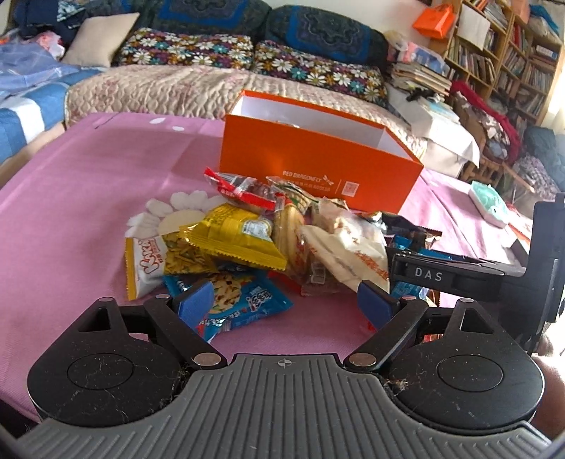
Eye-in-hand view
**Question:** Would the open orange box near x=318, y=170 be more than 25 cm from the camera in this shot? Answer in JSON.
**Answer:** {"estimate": true}

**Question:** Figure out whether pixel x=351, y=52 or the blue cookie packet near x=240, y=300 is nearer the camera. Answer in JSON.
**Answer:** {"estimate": "blue cookie packet near x=240, y=300"}

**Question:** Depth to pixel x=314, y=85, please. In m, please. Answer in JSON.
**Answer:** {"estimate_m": 1.15}

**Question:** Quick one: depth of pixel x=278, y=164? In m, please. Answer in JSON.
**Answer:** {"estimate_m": 0.34}

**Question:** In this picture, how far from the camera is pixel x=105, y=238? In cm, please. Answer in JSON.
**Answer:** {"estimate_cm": 24}

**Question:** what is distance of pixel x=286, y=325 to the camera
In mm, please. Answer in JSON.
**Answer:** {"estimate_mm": 223}

